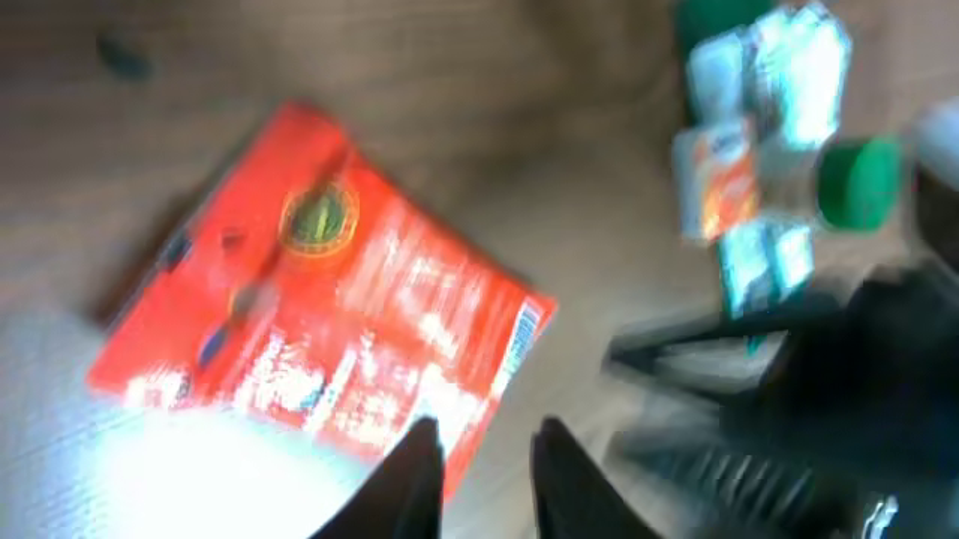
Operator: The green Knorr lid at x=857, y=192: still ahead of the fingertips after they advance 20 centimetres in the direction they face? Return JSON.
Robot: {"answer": true}
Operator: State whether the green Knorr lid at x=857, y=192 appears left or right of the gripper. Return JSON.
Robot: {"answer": "right"}
